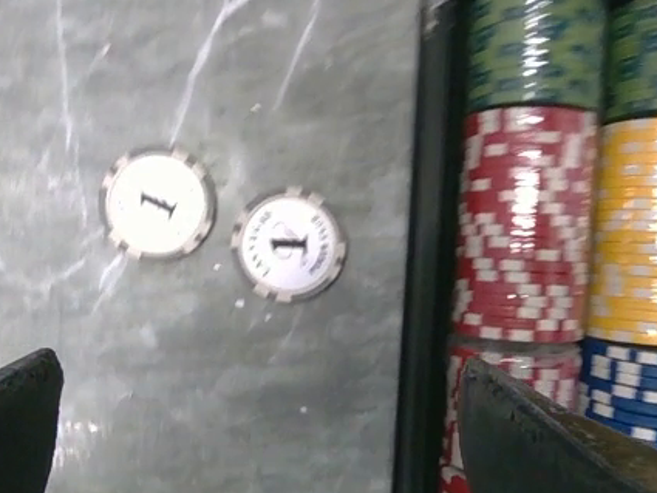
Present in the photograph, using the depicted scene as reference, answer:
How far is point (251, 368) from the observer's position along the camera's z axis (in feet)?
0.771

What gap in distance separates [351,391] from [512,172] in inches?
3.74

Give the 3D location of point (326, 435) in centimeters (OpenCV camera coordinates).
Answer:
(-0.1, 6.8, 23.8)

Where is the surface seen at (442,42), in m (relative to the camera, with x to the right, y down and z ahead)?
(0.034, -0.061, 0.207)

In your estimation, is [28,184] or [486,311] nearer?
[486,311]

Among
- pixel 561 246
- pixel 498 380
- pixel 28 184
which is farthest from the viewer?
pixel 28 184

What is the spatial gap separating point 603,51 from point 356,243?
0.098 metres

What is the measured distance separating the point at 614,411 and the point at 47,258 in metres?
0.192

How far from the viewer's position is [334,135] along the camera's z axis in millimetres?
238

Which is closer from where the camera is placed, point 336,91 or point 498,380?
point 498,380

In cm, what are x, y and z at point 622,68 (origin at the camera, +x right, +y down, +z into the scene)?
(8.8, -5.3, 21.1)

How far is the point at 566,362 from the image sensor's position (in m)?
0.201

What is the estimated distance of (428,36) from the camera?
21.2 cm

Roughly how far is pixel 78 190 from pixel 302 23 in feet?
0.319

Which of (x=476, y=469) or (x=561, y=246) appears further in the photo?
(x=561, y=246)

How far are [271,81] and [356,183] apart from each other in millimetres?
46

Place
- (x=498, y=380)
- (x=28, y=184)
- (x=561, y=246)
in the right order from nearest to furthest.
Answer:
(x=498, y=380)
(x=561, y=246)
(x=28, y=184)

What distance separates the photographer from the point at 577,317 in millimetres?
203

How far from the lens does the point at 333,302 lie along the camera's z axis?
23.8cm

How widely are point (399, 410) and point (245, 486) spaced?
6.3cm

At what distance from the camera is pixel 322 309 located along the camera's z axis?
9.35 inches

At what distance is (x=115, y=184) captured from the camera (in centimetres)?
22.8

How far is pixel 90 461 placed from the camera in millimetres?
229
